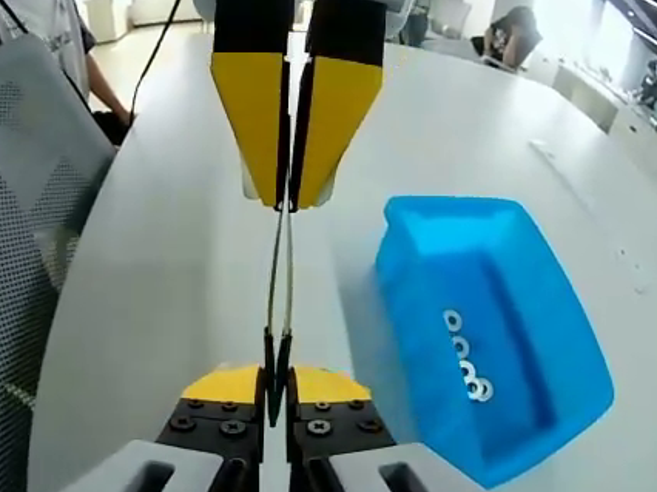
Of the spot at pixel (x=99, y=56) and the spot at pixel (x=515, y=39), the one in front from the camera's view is the spot at pixel (x=515, y=39).
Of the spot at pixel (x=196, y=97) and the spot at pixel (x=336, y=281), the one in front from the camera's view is the spot at pixel (x=336, y=281).
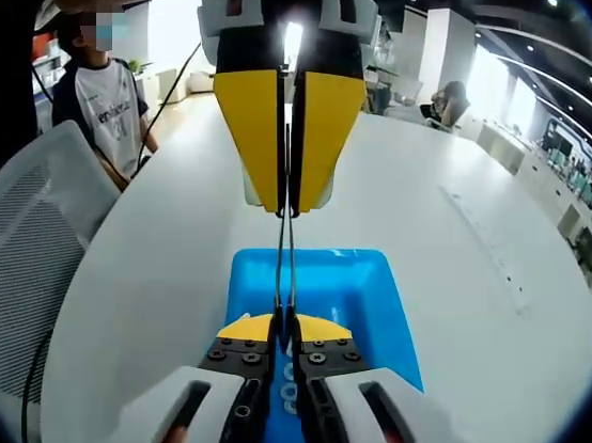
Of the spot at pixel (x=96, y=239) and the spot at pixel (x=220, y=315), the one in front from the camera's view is the spot at pixel (x=220, y=315).
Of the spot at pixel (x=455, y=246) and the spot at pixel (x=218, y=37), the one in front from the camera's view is the spot at pixel (x=218, y=37).
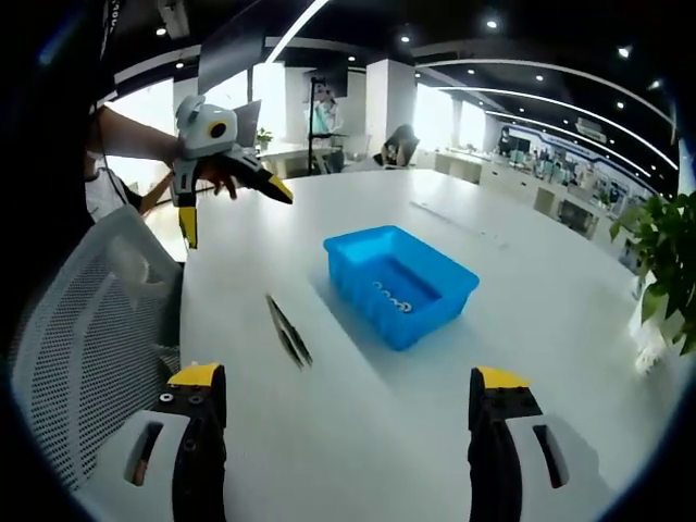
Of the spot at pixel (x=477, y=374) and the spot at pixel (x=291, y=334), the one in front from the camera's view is the spot at pixel (x=477, y=374).
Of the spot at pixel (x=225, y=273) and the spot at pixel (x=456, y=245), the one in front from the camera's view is the spot at pixel (x=225, y=273).
